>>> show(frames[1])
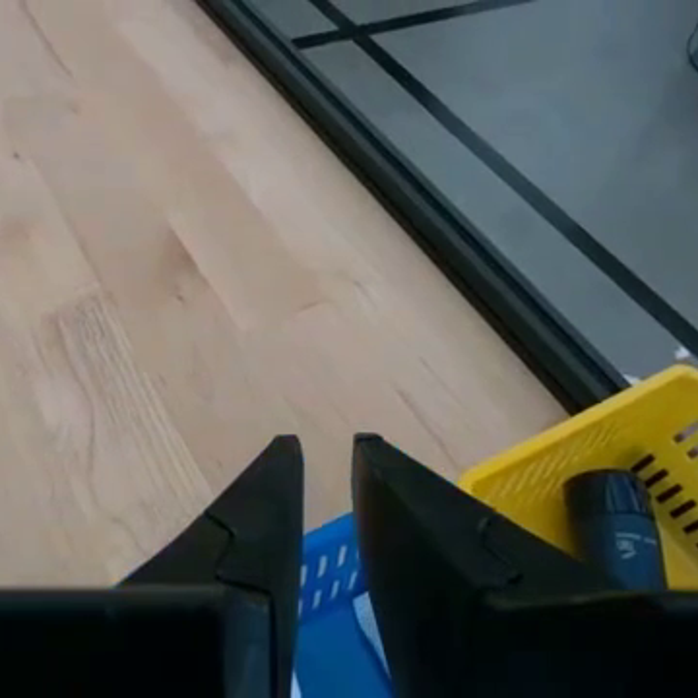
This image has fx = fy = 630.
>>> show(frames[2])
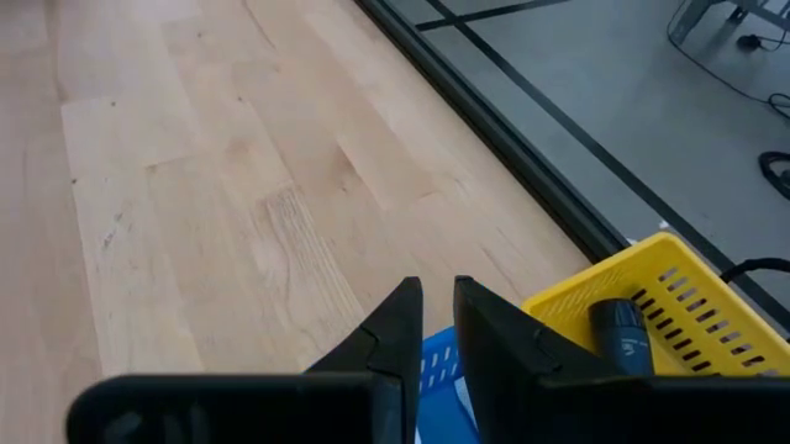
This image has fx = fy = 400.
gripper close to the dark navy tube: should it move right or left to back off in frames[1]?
Left.
